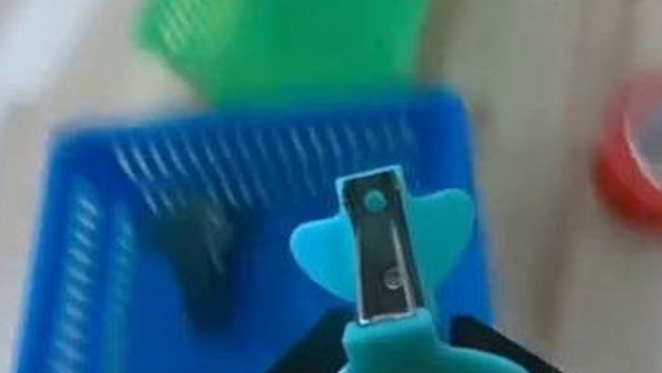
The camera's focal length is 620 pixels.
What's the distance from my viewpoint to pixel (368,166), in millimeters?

roughly 246 mm

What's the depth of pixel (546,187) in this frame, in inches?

roughly 10.2 in

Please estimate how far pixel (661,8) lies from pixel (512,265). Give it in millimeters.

roughly 148 mm

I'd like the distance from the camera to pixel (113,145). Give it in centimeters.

roughly 23.5 cm

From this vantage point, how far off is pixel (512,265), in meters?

roughly 0.245 m

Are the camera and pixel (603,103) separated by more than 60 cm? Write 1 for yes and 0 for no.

0

